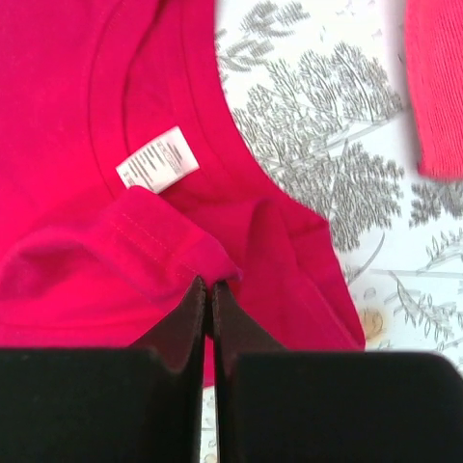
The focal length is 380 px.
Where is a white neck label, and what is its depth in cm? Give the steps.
Location: (165, 159)
Edges: (126, 185), (188, 146)
Size in pixels = sqrt((188 - 126)^2 + (185 - 146)^2) = 73 px
Actual size ≈ 4.0 cm
Distance from the camera = focal length * actual size / size in pixels = 380 * 4.0 / 73 = 20.8 cm
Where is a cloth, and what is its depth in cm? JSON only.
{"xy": [462, 42], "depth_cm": 16.0}
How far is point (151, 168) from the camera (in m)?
0.204
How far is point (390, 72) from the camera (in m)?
0.186
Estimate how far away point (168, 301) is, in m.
0.155
